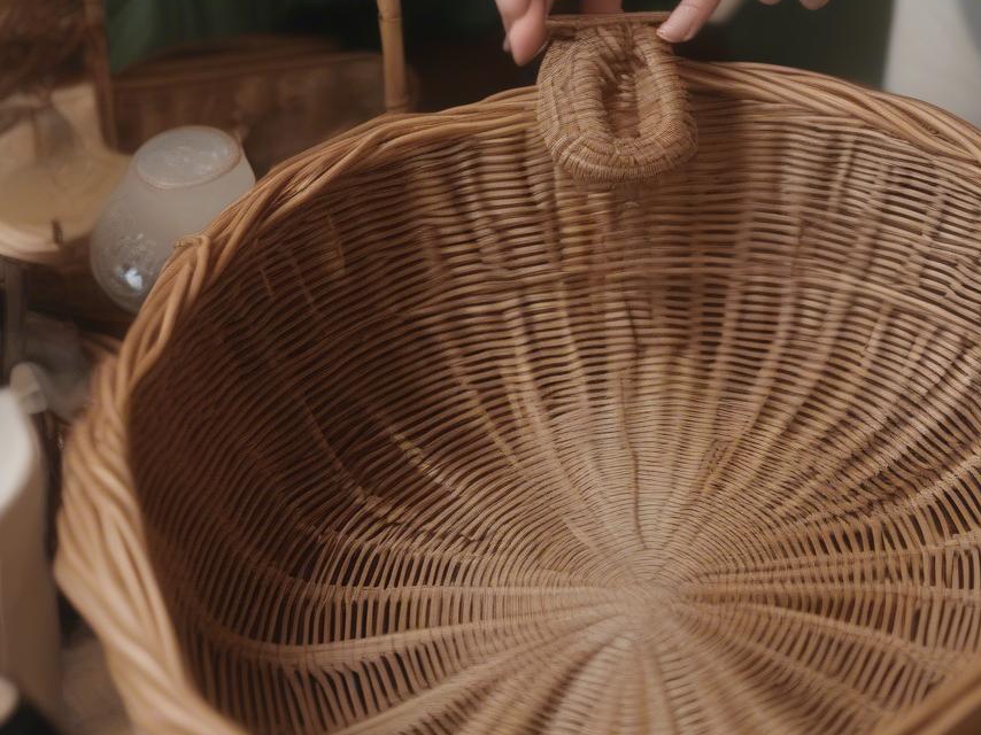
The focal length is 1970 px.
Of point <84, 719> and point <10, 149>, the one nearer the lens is point <84, 719>.
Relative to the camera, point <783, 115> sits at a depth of 121 cm.
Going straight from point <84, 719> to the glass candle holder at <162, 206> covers 32 cm.
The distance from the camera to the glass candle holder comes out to 125 cm.
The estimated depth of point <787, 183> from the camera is 123 cm.
